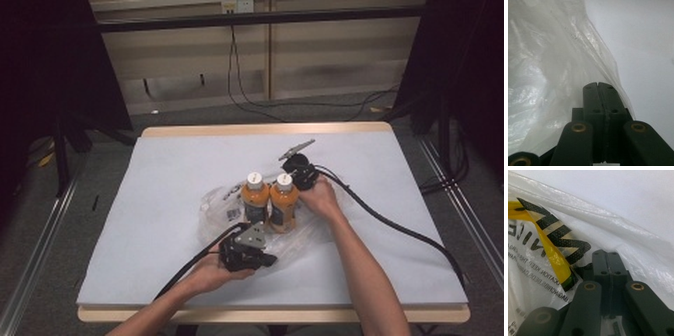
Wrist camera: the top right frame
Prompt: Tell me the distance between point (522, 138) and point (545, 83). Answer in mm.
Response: 33 millimeters.

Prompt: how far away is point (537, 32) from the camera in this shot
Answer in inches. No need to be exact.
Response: 5 inches.

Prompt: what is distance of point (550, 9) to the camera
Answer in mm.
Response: 141 millimeters.

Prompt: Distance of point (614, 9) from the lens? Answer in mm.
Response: 162 millimeters.

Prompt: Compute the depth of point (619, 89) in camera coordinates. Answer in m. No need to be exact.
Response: 0.12 meters.

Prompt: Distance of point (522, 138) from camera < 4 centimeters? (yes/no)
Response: No.

